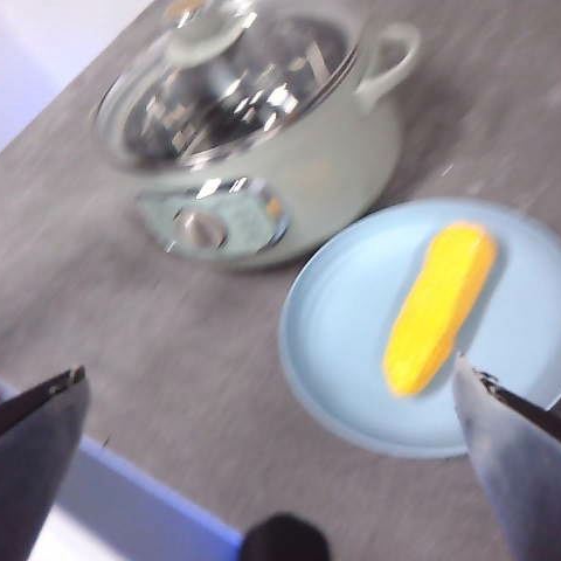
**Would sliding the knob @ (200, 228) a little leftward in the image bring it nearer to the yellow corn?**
no

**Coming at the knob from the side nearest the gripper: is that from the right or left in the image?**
right

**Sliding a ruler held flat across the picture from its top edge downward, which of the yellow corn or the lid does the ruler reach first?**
the lid

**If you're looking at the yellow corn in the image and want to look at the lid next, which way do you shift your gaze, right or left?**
left

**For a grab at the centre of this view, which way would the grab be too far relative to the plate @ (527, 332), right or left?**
left

